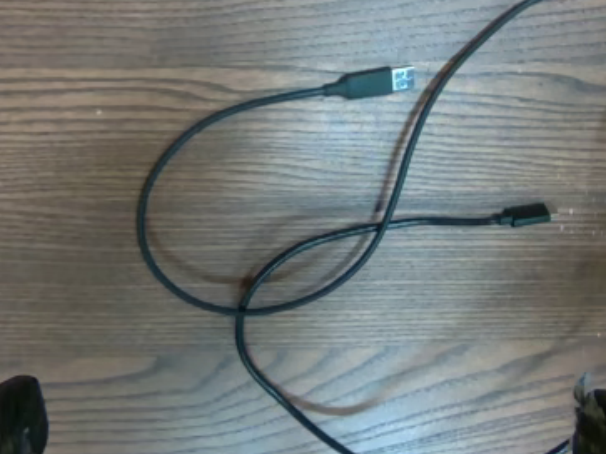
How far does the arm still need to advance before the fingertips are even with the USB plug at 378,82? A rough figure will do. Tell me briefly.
23 cm more.
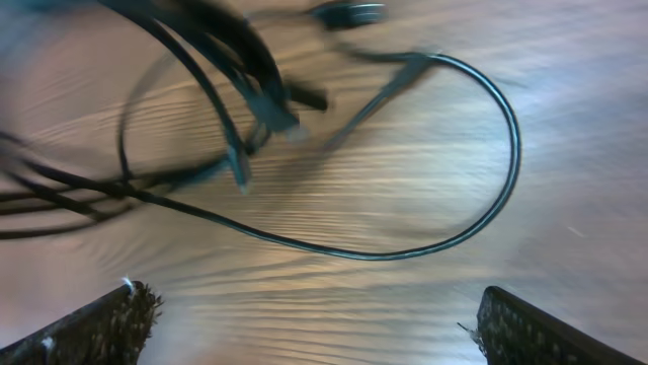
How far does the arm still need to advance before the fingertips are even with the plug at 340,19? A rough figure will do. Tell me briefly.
19 cm more.
